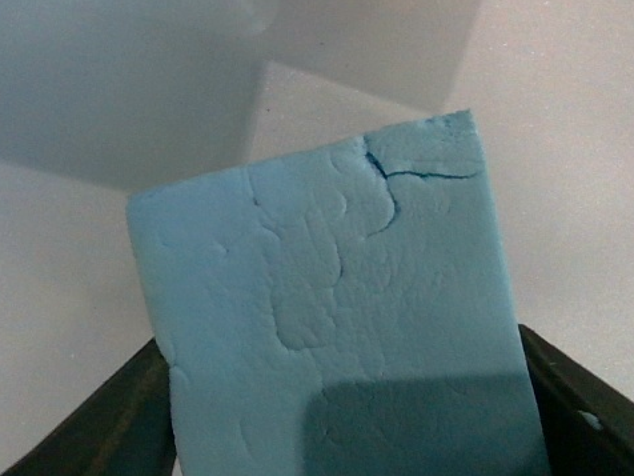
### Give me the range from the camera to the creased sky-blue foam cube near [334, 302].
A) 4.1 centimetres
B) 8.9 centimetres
B

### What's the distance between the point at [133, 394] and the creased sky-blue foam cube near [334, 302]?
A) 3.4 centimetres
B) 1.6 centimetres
A

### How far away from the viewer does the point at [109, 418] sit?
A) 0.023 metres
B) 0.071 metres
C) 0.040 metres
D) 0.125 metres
B

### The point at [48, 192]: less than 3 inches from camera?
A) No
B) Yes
A

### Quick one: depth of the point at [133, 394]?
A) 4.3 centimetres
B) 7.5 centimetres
B

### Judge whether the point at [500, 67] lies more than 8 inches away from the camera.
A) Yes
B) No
B

